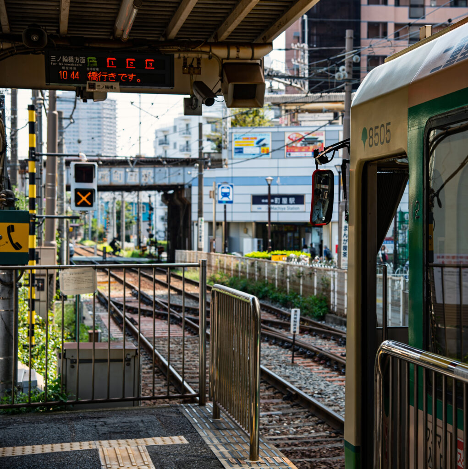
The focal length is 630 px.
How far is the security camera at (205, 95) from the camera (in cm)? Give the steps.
Edges: (193, 81), (213, 104)
Real size ≈ 35.4 cm
Size in pixels = √((213 - 193)² + (104 - 81)²) = 30 px
Depth = focal length · real size / size in pixels = 630 · 35.4 / 30 = 743.4 cm
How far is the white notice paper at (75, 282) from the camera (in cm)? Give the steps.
Edges: (59, 281), (96, 281)
Real size ≈ 35.7 cm
Size in pixels = 96 - 59 = 37 px
Depth = focal length · real size / size in pixels = 630 · 35.7 / 37 = 607.9 cm
